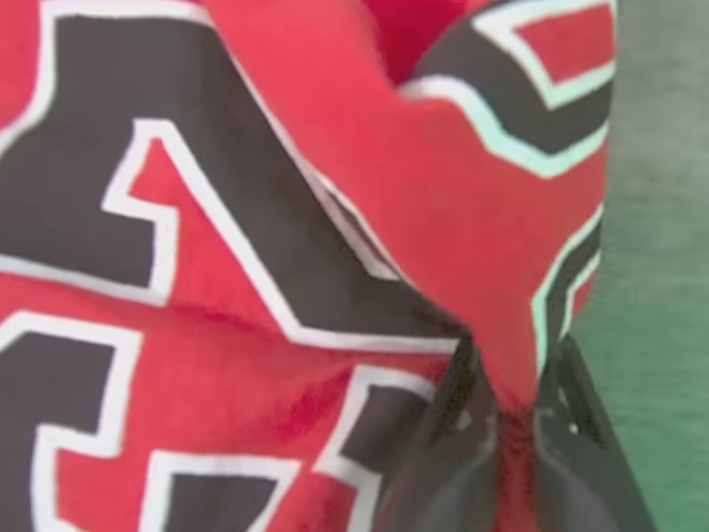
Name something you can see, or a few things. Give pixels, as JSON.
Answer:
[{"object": "big black number", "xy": [116, 250]}]

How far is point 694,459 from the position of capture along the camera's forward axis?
98 mm

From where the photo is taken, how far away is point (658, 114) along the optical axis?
103 mm

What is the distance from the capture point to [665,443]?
0.100 metres

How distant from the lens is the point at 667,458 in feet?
0.328

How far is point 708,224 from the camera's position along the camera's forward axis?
9.9 cm

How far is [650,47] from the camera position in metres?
0.104

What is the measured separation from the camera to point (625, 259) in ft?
0.342
